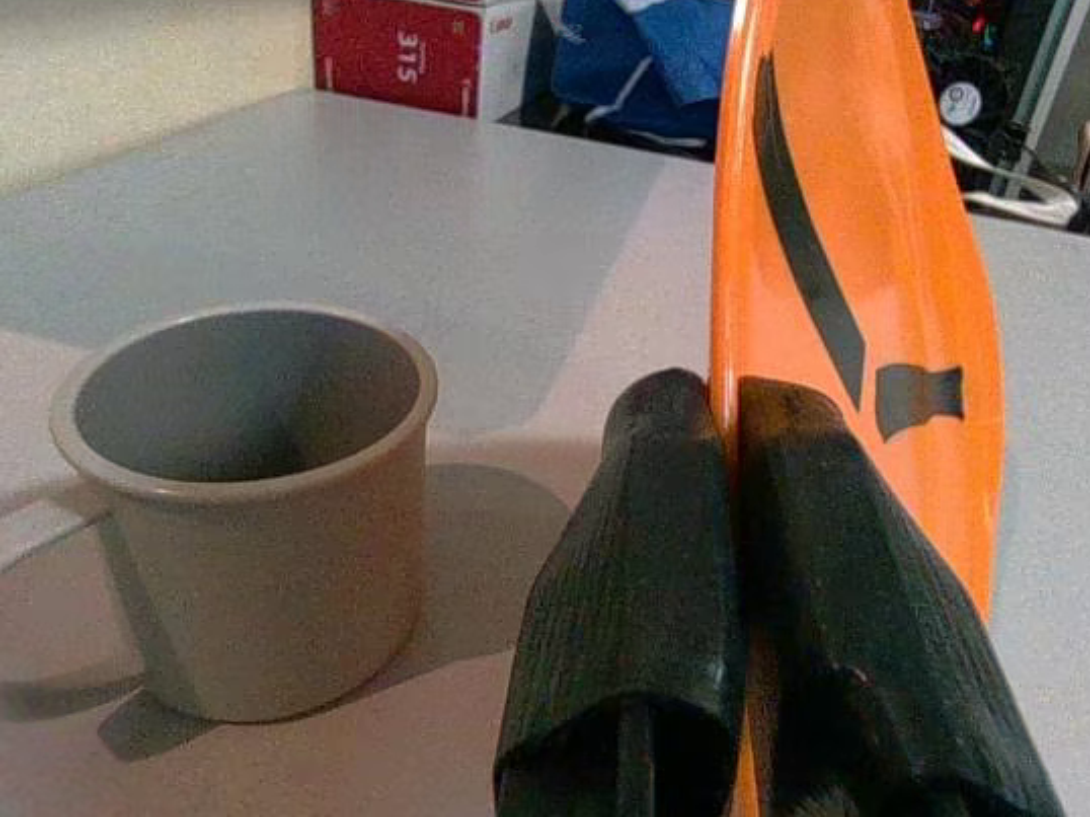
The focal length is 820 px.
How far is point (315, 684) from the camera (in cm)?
20.7
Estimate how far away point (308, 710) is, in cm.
21.1
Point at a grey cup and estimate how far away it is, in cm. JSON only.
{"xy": [254, 493], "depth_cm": 16.8}
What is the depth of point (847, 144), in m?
0.17
